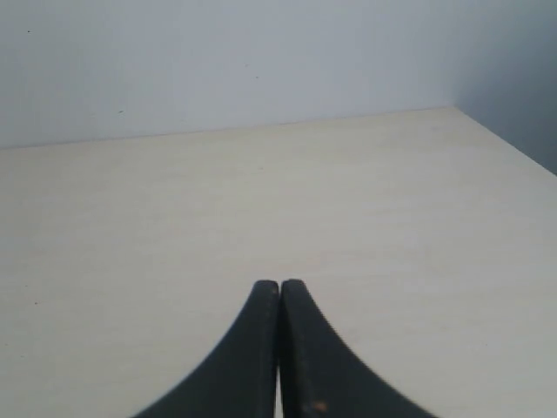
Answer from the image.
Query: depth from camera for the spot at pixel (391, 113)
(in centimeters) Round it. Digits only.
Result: 68
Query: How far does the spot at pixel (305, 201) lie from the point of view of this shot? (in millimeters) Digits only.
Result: 480
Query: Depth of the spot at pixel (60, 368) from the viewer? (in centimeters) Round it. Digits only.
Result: 31
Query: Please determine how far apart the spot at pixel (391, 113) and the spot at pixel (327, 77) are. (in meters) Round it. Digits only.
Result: 0.12
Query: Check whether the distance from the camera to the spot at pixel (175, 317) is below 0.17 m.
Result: No
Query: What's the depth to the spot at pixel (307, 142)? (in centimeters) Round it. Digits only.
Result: 61
